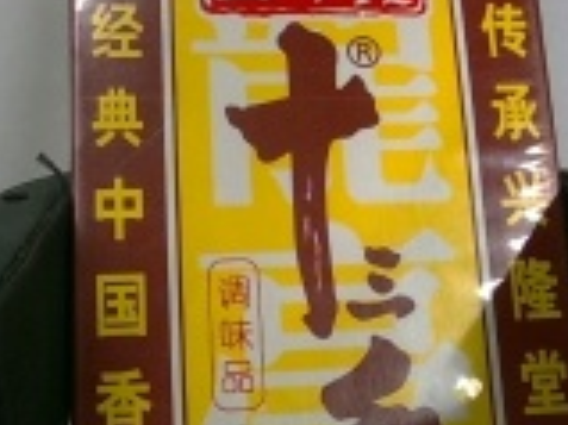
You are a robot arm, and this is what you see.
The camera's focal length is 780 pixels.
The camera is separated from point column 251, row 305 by 78mm.
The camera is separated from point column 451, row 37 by 89mm.
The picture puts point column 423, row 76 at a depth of 87mm.
